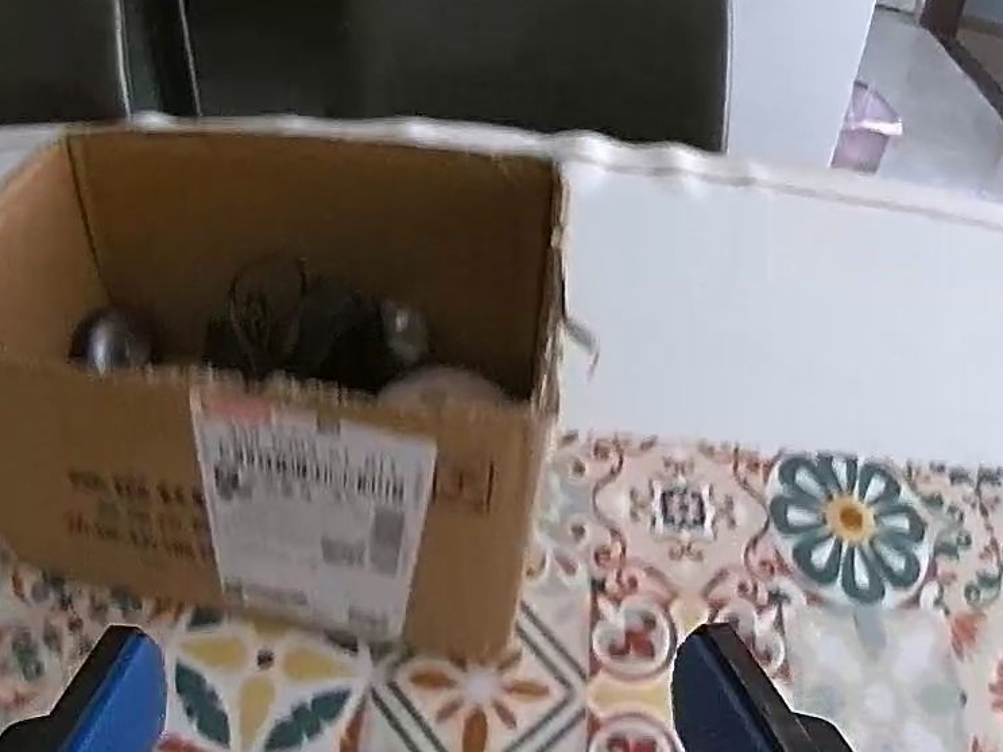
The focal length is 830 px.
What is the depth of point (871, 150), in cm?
166.2
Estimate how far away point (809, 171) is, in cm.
59.5
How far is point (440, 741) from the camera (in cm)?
31.8
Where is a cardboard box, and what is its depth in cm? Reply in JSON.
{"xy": [200, 485], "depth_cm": 27.3}
